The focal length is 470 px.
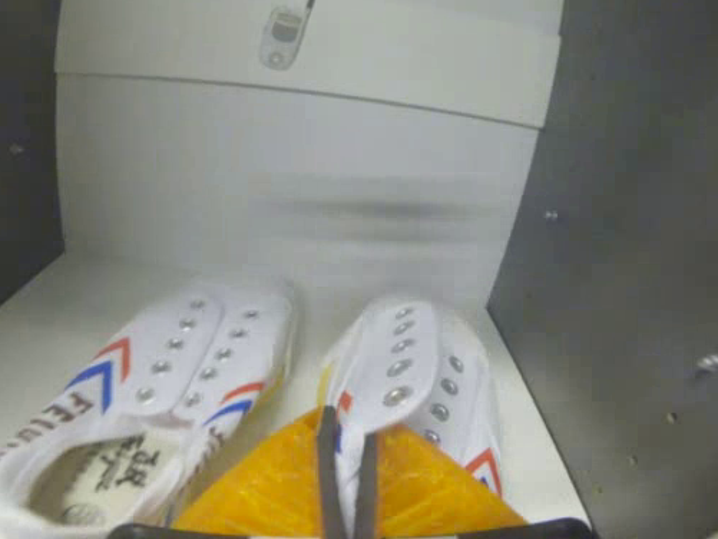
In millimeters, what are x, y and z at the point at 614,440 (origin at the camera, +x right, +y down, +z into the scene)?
(107, 86, 167)

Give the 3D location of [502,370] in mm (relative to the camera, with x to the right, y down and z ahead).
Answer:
(86, 71, 270)

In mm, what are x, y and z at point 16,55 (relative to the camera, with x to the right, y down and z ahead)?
(-215, -146, 204)

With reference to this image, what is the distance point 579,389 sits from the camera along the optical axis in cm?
20.4

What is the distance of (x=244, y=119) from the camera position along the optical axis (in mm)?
277

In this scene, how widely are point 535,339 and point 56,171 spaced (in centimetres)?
35.1

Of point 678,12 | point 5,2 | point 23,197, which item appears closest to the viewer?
point 678,12

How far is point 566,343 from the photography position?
224mm

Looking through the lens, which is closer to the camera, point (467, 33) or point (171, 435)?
point (171, 435)

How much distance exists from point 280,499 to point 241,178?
24.8cm

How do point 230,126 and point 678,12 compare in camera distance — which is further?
point 230,126

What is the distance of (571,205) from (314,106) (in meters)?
0.168

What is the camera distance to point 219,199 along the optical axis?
1.003 feet

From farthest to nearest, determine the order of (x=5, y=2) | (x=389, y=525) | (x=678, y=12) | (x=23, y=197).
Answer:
(x=23, y=197), (x=5, y=2), (x=678, y=12), (x=389, y=525)

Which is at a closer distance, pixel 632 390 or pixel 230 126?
pixel 632 390

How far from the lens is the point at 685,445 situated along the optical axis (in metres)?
0.124

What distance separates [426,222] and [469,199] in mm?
34

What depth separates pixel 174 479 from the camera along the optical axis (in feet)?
0.448

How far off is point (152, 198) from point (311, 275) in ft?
0.428

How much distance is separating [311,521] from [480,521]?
3.6 cm

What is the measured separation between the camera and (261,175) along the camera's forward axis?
29.7cm

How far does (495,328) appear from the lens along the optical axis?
31.7 centimetres

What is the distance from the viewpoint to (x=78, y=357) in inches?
8.81
